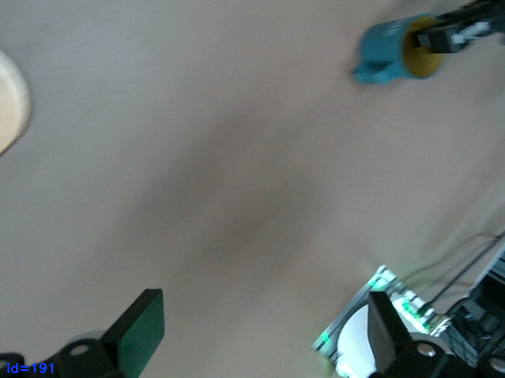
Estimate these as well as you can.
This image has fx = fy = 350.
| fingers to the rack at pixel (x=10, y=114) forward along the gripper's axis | 21 cm. |
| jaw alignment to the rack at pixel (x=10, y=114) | Left: 29 cm, up: 10 cm. |
